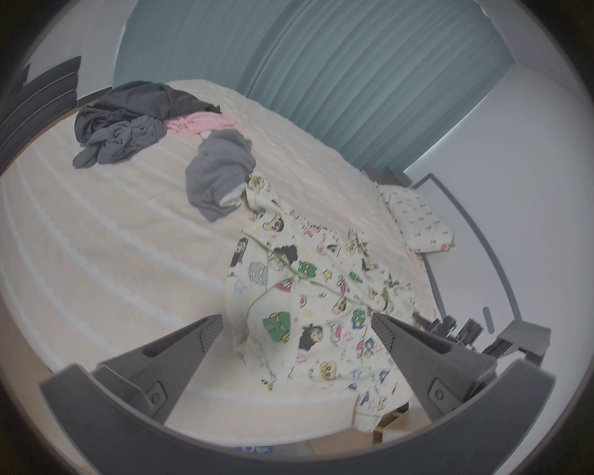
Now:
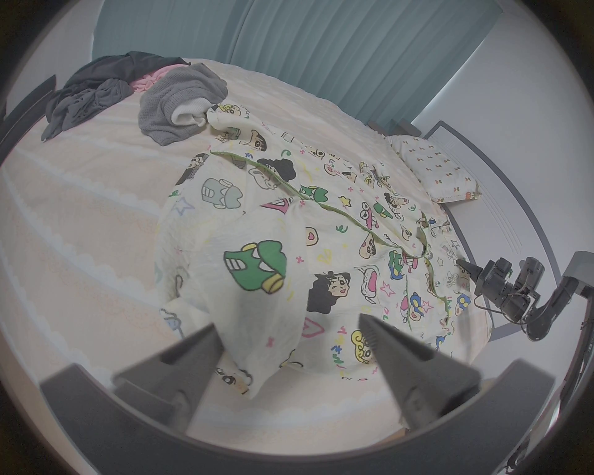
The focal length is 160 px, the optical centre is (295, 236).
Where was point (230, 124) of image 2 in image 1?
[260, 208]
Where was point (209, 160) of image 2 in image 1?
[249, 245]
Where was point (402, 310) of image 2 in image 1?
[357, 350]
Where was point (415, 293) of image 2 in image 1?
[370, 338]
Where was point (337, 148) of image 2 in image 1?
[332, 215]
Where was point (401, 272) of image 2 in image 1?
[363, 323]
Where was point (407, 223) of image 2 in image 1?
[375, 284]
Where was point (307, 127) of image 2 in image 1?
[313, 194]
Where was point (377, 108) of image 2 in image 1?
[374, 154]
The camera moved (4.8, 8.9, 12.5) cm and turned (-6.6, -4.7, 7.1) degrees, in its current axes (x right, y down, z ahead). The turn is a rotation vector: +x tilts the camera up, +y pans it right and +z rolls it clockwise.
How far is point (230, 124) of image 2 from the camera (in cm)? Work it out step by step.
Match in image 1: (260, 208)
Lens distortion: too large to triangulate
Depth by eye: about 21.4 cm
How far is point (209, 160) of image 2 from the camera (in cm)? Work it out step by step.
Match in image 1: (249, 245)
Lens distortion: too large to triangulate
Depth by eye: about 18.0 cm
